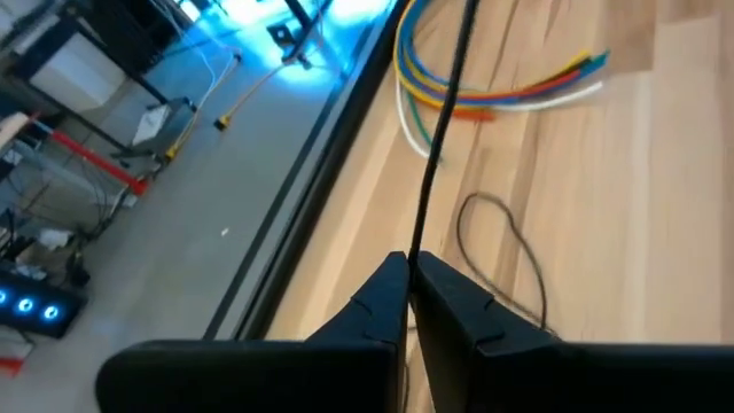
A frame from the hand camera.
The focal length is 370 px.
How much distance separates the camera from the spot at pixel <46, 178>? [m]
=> The distance between the camera and the spot at pixel <46, 178> comes out to 2.66 m.
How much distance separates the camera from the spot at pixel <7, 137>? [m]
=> The distance between the camera and the spot at pixel <7, 137> comes out to 2.04 m.
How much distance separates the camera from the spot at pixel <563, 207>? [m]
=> The distance between the camera and the spot at pixel <563, 207> comes out to 0.27 m.
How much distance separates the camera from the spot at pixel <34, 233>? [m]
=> The distance between the camera and the spot at pixel <34, 233> comes out to 2.62 m.
